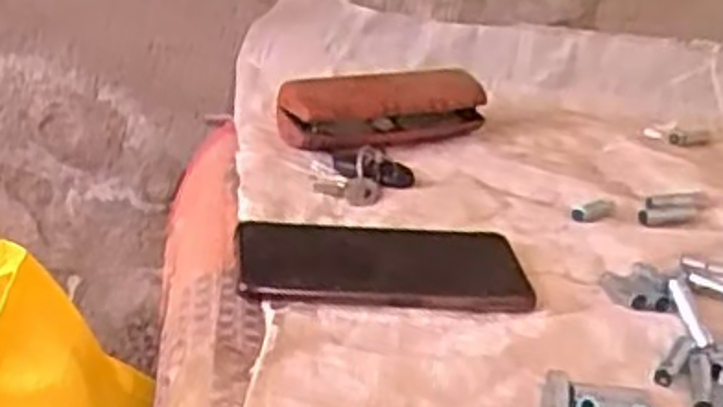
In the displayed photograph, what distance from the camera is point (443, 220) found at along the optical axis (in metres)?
0.66

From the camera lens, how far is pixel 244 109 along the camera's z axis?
81.9 cm

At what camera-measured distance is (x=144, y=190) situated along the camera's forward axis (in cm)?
88.2

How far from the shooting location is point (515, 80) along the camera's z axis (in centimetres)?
86.8

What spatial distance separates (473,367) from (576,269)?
0.489 ft

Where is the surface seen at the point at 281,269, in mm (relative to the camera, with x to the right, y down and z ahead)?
(-48, 40, 618)

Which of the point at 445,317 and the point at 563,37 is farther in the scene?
the point at 563,37

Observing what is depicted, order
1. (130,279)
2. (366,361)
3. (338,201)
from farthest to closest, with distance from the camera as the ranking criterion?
1. (130,279)
2. (338,201)
3. (366,361)

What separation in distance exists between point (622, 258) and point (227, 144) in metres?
0.29

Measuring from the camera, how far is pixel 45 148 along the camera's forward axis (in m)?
0.85

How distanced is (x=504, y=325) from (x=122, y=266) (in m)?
0.45

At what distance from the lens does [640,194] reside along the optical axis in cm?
73.6

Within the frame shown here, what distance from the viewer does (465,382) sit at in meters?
0.50

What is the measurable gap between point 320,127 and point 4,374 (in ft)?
0.91

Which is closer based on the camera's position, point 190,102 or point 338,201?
point 338,201

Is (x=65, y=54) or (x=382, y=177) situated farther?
(x=65, y=54)

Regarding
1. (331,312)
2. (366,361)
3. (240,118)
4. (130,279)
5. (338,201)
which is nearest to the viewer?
(366,361)

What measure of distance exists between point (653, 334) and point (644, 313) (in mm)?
16

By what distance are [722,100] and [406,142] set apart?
0.28m

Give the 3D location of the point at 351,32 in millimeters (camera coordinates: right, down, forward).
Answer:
(-8, -137, 827)

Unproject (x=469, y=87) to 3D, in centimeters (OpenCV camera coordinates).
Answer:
(7.9, -8.6, 77.6)

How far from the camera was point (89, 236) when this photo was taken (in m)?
0.90

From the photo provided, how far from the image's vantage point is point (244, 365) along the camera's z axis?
50.2 centimetres
